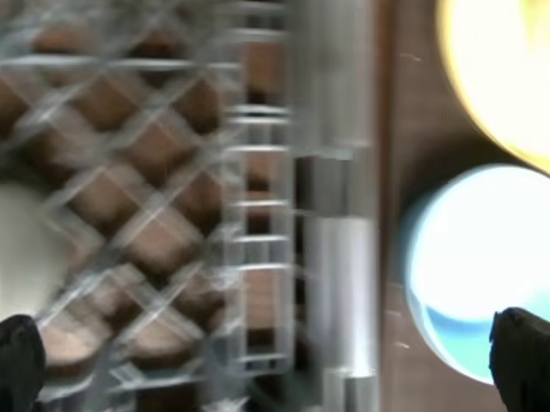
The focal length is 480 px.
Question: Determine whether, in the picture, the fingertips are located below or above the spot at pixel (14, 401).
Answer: Above

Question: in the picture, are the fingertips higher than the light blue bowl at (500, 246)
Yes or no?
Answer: No

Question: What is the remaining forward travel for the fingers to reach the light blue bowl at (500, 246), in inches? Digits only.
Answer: 6.9

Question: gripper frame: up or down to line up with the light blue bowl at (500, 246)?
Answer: down

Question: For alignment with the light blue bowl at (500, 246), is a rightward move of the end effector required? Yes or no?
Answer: Yes

